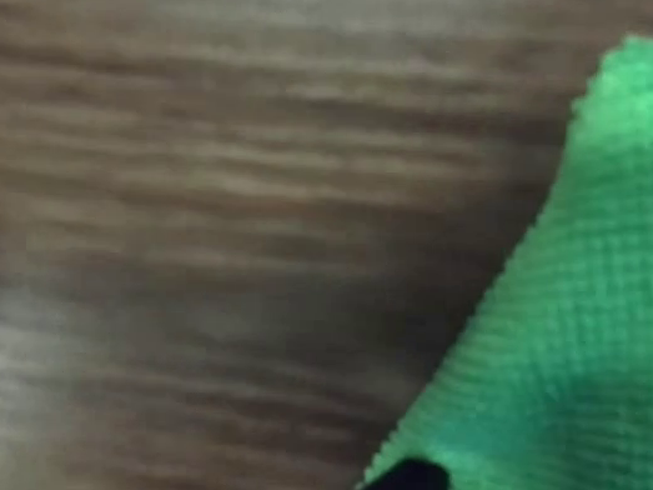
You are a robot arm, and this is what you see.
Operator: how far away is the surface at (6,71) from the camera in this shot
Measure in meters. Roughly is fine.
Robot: Approx. 0.14 m.
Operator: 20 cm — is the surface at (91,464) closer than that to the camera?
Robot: Yes.
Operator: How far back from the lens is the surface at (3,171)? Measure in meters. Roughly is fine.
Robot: Approx. 0.14 m.
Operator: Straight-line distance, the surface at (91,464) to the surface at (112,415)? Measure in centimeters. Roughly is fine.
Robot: Approx. 1 cm.
